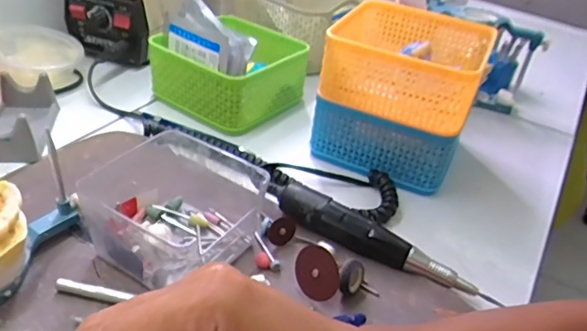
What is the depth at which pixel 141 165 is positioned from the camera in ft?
1.43

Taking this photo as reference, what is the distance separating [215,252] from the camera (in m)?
0.36

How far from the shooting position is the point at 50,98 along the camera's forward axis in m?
0.49

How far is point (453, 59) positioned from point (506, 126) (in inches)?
5.01

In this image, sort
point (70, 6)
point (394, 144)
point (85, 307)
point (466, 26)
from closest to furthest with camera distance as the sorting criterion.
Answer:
point (85, 307), point (394, 144), point (466, 26), point (70, 6)

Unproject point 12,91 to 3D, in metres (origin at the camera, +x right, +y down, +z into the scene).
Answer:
(-0.273, -0.071, 0.485)

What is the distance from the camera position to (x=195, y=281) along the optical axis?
7.49 inches

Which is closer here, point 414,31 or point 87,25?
point 414,31

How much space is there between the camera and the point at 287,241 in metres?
0.39

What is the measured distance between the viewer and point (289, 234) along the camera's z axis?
15.18 inches

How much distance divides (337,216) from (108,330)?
9.05 inches

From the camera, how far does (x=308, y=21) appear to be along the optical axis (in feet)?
1.98

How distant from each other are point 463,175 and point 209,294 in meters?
0.42

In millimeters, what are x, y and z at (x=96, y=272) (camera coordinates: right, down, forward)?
(-134, 73, 342)

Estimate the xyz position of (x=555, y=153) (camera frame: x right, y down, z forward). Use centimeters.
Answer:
(28.3, -1.2, 56.1)

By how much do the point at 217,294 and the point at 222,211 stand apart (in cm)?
21.4

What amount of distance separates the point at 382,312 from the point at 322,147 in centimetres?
18.0

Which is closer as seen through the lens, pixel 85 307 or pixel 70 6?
pixel 85 307

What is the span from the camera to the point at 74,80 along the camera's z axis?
1.833ft

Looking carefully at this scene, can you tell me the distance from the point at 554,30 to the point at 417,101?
0.67 metres

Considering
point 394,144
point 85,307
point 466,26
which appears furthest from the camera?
point 466,26

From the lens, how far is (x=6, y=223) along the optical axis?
29.3 centimetres

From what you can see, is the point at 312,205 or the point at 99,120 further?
the point at 99,120
